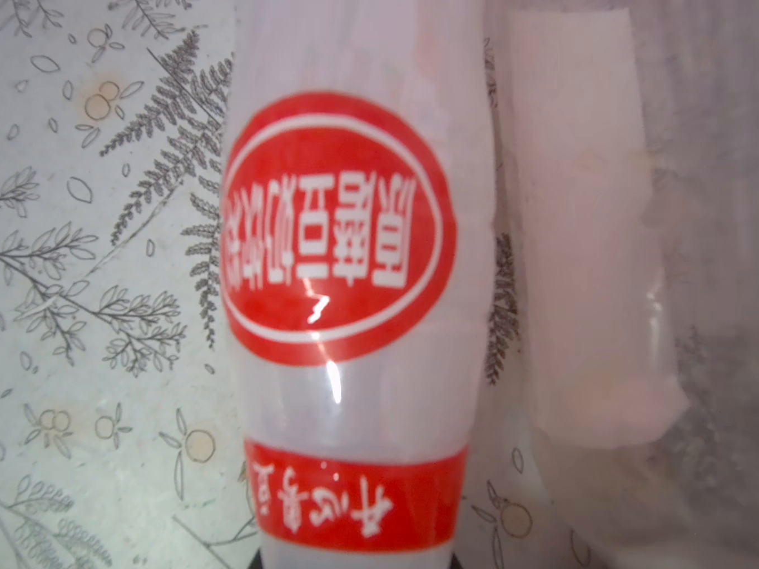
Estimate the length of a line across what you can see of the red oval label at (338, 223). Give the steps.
True span ≈ 3.7 cm
Edge pixels: (338, 94), (338, 361)
Span in the image = 361 - 94 = 267 px
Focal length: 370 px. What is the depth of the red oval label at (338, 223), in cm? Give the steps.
Distance from the camera = focal length × true span / span in the image = 370 × 3.7 / 267 = 5.1 cm
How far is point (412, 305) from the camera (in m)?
0.055
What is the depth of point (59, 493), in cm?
10.3
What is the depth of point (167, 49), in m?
0.124
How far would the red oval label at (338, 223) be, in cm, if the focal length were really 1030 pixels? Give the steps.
Distance from the camera = focal length × true span / span in the image = 1030 × 3.7 / 267 = 14.3 cm
